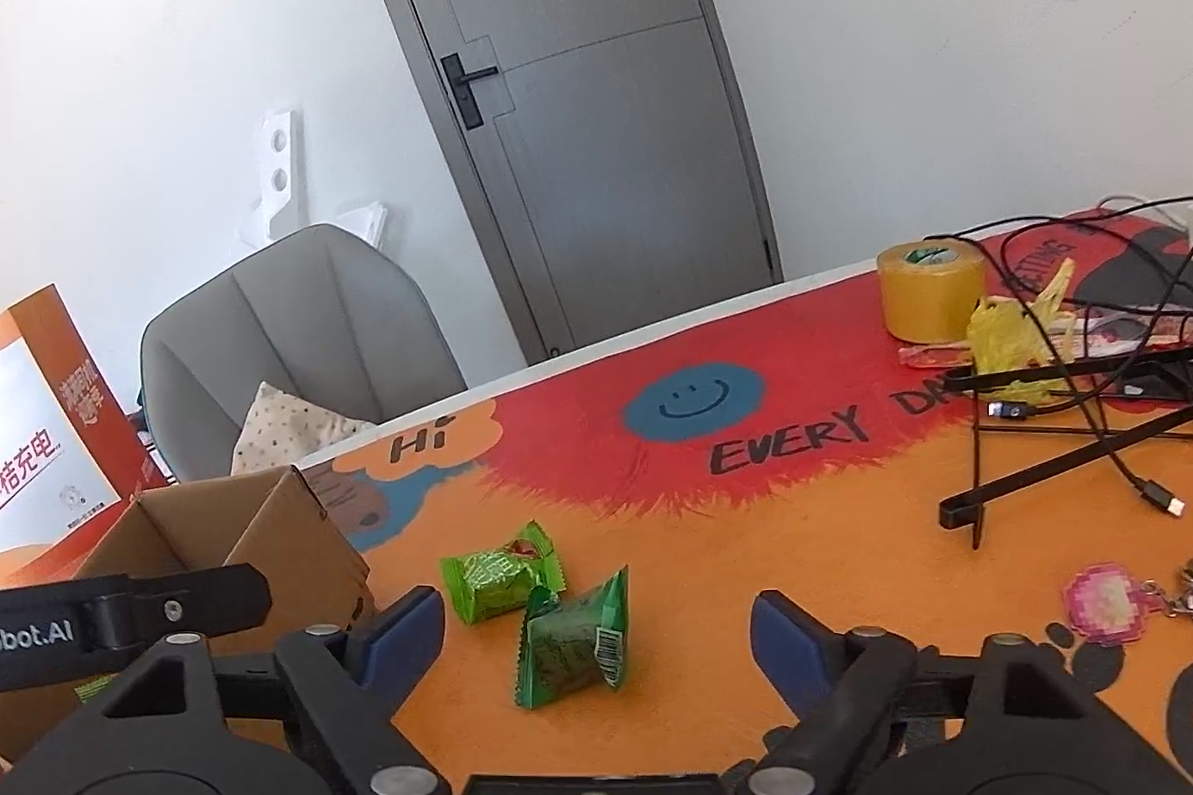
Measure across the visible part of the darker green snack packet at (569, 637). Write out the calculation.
Actual size ≈ 4.3 cm
Edges: (521, 635), (626, 640)
Size in the image = √((626 − 521)² + (640 − 635)²) = 105 px
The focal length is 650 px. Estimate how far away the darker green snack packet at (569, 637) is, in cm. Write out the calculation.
Distance from the camera = focal length × actual size ÷ size in the image = 650 × 4.3 ÷ 105 = 26.6 cm
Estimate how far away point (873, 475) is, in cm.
31.2
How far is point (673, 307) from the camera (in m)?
2.039
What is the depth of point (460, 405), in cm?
53.9
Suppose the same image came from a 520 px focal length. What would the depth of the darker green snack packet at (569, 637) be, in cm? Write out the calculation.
Distance from the camera = focal length × actual size ÷ size in the image = 520 × 4.3 ÷ 105 = 21.3 cm
